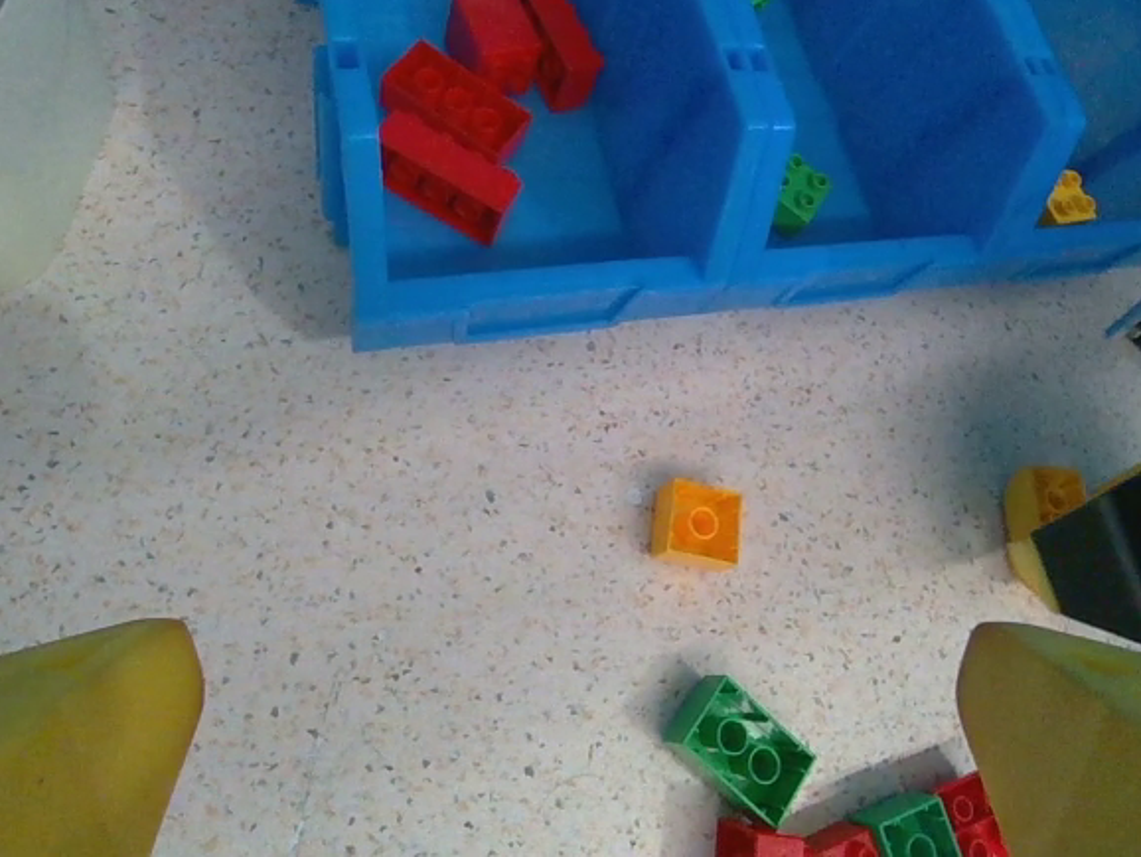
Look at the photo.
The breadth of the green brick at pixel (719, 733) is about 1.4 in.
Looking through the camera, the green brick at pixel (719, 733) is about 11.4 in away.
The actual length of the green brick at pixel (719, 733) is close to 2.1 in.
